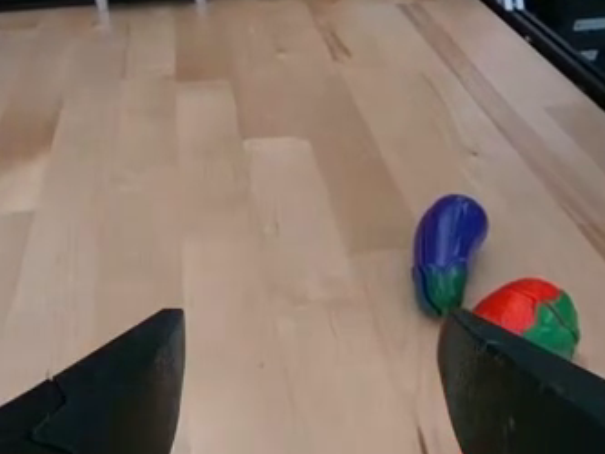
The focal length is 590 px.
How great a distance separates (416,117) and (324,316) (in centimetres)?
21.5

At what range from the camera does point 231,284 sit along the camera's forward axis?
12.62 inches

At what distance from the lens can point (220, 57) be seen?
1.762ft

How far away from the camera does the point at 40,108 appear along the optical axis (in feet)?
1.525

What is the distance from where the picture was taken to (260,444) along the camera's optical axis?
0.249m

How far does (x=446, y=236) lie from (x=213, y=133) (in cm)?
20.2

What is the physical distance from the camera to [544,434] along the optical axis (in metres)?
0.074

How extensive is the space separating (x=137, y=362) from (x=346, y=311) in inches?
9.19

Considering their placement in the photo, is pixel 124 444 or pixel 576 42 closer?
pixel 124 444

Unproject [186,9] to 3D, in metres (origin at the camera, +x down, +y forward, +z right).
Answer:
(-0.231, 0.621, -0.125)

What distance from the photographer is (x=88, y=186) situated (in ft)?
1.263

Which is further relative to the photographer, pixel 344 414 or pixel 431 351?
pixel 431 351

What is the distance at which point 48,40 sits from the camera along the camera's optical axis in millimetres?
564

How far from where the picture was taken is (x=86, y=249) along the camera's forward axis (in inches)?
13.32

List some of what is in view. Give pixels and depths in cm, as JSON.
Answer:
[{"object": "eggplant", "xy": [447, 249], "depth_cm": 30.7}]

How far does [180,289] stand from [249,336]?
1.99 inches

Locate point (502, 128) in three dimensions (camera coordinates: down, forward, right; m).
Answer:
(-0.073, 0.448, 0.147)

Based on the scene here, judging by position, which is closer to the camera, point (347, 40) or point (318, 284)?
point (318, 284)
